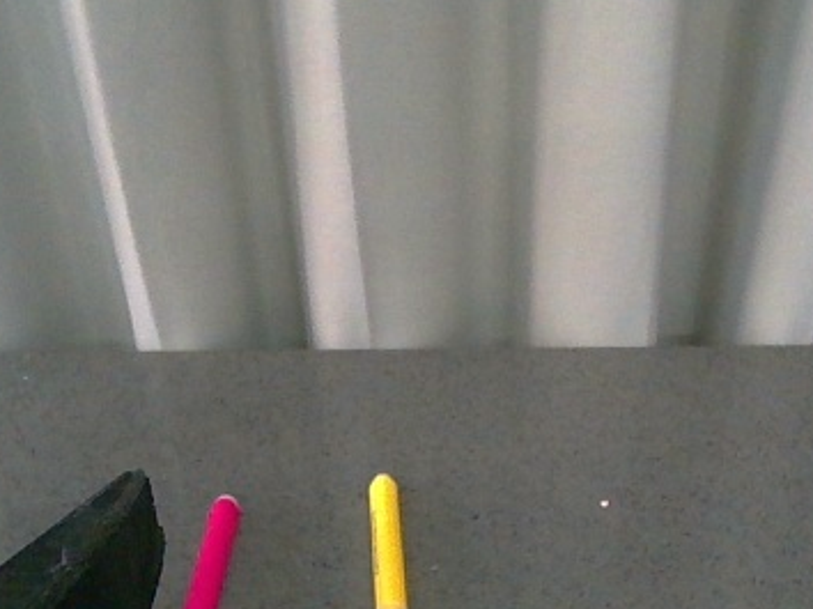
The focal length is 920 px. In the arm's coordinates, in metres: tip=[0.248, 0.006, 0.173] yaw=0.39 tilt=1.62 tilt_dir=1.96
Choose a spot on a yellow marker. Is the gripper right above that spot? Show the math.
Yellow marker: at (389, 580)
Going straight down, the gripper lands: below the picture
Error right in the picture ≈ -0.044 m
Error up in the picture ≈ 0.264 m
Picture right, in the arm's axes = (cos(yaw), sin(yaw)) = (cos(0.39), sin(0.39)) = (0.925, 0.380)
Picture up, in the arm's axes = (-sin(yaw), cos(yaw)) = (-0.380, 0.925)
Move = error right × picture right + error up × picture up = -0.044 × (0.925, 0.380) + 0.264 × (-0.380, 0.925) = (-0.141, 0.227) m
Goal = tip + move = (0.248, 0.006) + (-0.141, 0.227) = (0.107, 0.233) m
Length of the move = √((-0.141)² + 0.227²) = 0.267 m
Lined up (within 0.02 m)? 0.267 ≥ 0.02, so no
